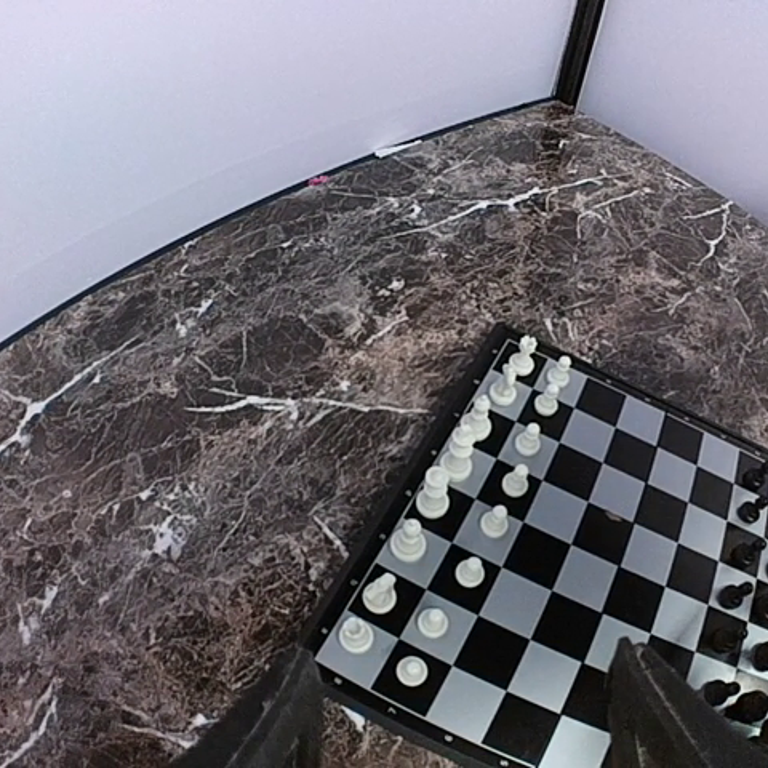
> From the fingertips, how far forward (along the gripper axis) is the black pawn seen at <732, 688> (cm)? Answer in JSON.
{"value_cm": 10.0}
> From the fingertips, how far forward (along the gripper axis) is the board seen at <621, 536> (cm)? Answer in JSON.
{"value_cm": 19.0}
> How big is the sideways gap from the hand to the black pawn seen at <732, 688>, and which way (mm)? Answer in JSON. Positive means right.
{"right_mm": 157}
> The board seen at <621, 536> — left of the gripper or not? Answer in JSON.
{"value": false}
